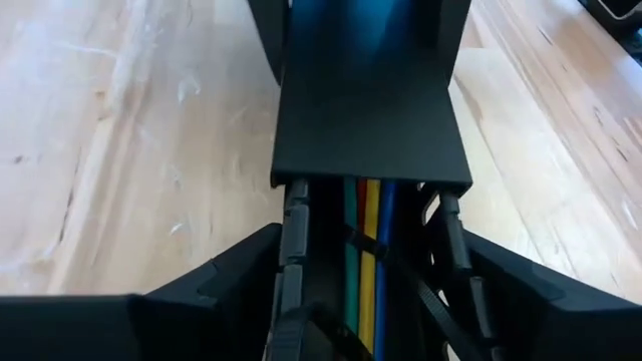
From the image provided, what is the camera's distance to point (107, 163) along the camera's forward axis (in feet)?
0.402

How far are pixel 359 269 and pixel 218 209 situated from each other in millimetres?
60

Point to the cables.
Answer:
(367, 274)

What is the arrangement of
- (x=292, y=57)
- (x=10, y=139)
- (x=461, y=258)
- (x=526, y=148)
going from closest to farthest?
(x=461, y=258) → (x=292, y=57) → (x=10, y=139) → (x=526, y=148)

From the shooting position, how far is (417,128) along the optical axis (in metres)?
0.090

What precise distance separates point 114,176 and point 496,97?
0.188 metres

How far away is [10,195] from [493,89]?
22.2 cm

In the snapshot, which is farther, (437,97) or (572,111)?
(572,111)

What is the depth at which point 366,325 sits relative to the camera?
8.4cm

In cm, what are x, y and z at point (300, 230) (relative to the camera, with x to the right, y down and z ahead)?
(-0.5, 1.0, 7.3)

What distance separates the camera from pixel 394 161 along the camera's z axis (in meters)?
0.083

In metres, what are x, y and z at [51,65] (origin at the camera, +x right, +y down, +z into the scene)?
(-0.121, -0.052, 0.142)

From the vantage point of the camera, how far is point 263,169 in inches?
5.19

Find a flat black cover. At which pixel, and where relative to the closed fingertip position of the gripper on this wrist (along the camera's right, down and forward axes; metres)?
[366, 111], offset (0.002, -0.039, -0.019)

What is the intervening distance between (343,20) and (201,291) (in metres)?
0.099

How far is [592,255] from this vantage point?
0.444 feet

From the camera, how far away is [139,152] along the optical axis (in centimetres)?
12.7

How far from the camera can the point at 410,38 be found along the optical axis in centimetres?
11.2

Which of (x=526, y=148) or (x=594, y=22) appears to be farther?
(x=594, y=22)
